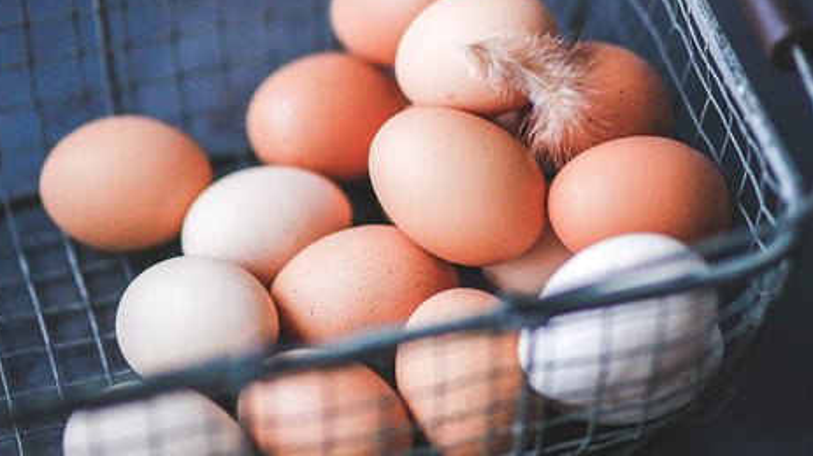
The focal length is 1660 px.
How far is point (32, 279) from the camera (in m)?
0.603
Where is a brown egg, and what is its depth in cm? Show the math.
Pixel: (357, 283)
Edge pixels: (276, 302), (448, 263)
Size in the image = sqrt((448 - 276)^2 + (302 - 263)^2) = 176 px
Physical size: about 5.6 cm
Depth = focal length * physical size / size in the image = 1660 * 5.6 / 176 = 52.8 cm
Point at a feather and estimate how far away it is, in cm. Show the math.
Pixel: (543, 90)
Edge pixels: (506, 35), (583, 148)
Size in the image = sqrt((583 - 506)^2 + (148 - 35)^2) = 137 px
Physical size: about 4.4 cm
Depth = focal length * physical size / size in the image = 1660 * 4.4 / 137 = 53.3 cm
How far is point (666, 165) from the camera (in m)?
0.513
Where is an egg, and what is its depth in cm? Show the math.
Pixel: (625, 335)
Edge pixels: (555, 400), (705, 263)
Size in the image = sqrt((705 - 555)^2 + (400 - 263)^2) = 203 px
Physical size: about 5.8 cm
Depth = focal length * physical size / size in the image = 1660 * 5.8 / 203 = 47.4 cm
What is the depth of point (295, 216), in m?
0.559
